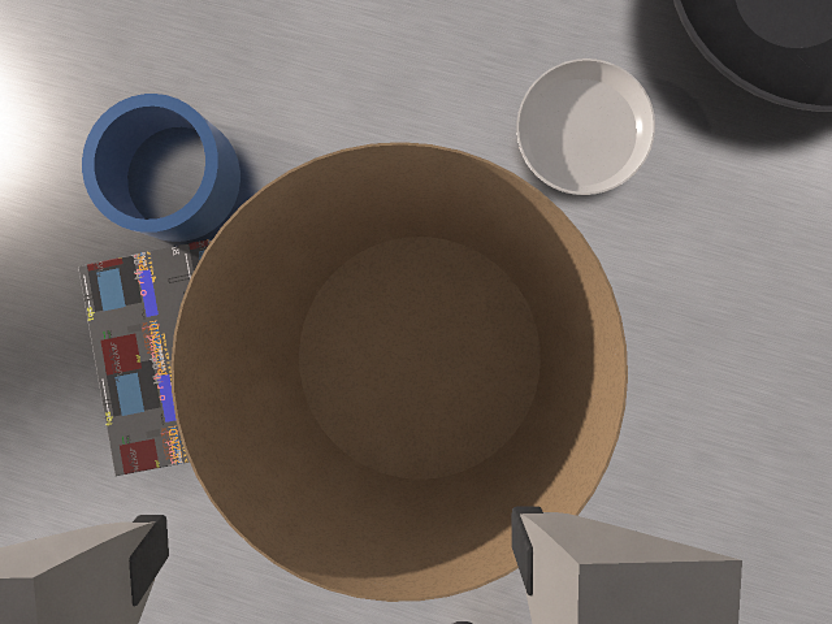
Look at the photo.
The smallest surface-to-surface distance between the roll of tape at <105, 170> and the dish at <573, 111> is 7.9 in.
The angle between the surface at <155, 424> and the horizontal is 0°.
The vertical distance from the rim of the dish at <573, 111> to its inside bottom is 0.6 in.
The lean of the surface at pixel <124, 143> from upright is 0°.
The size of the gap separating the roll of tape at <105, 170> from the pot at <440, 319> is 3.1 in.
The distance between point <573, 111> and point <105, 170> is 12.9 in.
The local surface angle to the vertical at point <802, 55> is 64°.
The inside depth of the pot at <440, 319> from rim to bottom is 7.0 in.
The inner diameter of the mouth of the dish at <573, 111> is 3.6 in.
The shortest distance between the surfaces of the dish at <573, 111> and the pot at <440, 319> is 2.3 in.
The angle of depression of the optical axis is 86°.
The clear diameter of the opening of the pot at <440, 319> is 8.1 in.
